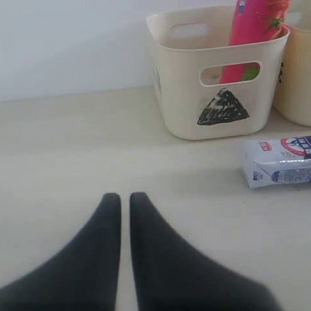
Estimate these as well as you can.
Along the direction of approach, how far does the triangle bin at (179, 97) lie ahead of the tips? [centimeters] The forward offset of the triangle bin at (179, 97) from the gripper's fingertips along the tool axis is 33.6 centimeters.
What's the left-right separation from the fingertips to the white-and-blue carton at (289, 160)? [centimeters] I need to move sideways to line up with the white-and-blue carton at (289, 160), and the move is 17.7 centimeters to the right.
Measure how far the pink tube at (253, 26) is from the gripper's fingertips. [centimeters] From the fingertips, the distance to the pink tube at (253, 26) comes to 38.1 centimeters.
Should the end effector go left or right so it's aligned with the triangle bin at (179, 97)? To bring the tool in line with the triangle bin at (179, 97), nudge it right.
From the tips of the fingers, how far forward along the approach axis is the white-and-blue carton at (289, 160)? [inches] The fingertips would come level with the white-and-blue carton at (289, 160) after a forward move of 8.7 inches.
